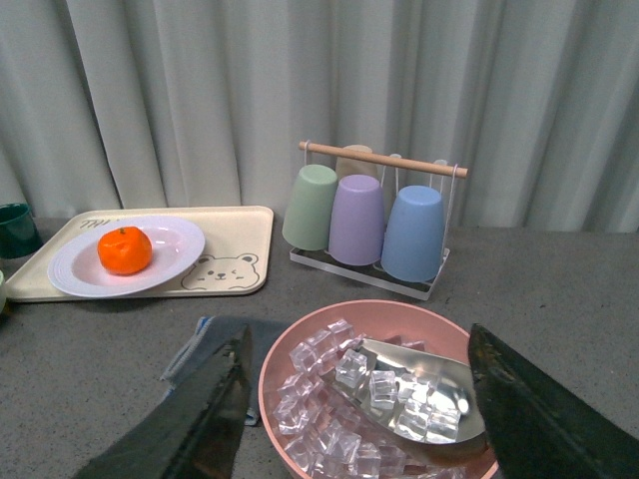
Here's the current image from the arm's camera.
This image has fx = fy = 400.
Query: How far into the scene is the spot at pixel <416, 308>, counting from the camera (millimetres)? Leave out the unit.
Result: 388
Query: The spot at pixel <193, 365> closer than 190 millimetres to the lens?
Result: no
Query: How far back is the spot at pixel <514, 125> relative to the spot at pixel <442, 392>, as seen by the camera (millimetres)? Leave out the unit.
Result: 355
